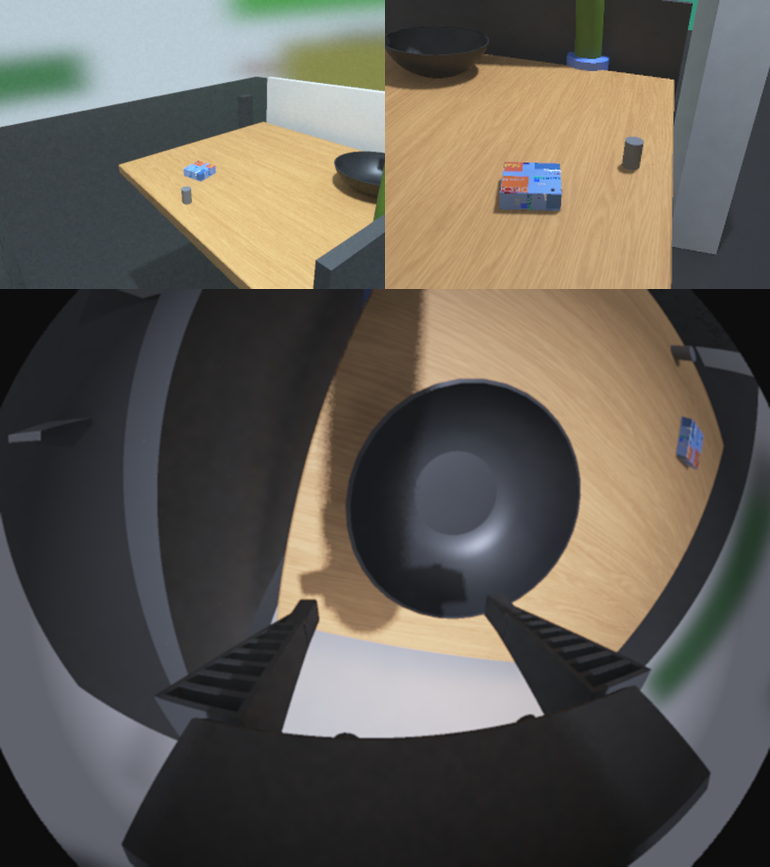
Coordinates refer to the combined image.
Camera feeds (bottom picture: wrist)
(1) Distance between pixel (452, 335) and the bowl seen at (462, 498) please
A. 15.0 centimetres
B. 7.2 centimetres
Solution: A
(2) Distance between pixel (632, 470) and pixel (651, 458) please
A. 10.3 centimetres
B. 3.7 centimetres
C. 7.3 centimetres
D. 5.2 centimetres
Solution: D
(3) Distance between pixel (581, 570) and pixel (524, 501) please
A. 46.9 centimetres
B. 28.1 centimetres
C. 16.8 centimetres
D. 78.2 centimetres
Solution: C
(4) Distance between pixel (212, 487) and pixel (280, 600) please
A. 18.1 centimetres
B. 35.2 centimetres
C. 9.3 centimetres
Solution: A
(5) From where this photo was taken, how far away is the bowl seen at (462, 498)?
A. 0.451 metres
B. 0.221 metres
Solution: B
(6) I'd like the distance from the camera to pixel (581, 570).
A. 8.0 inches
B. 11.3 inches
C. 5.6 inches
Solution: B
